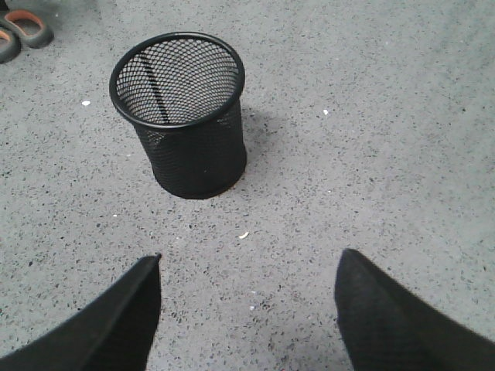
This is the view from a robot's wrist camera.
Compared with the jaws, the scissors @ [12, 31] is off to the left.
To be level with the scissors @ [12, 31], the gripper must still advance 36 cm.
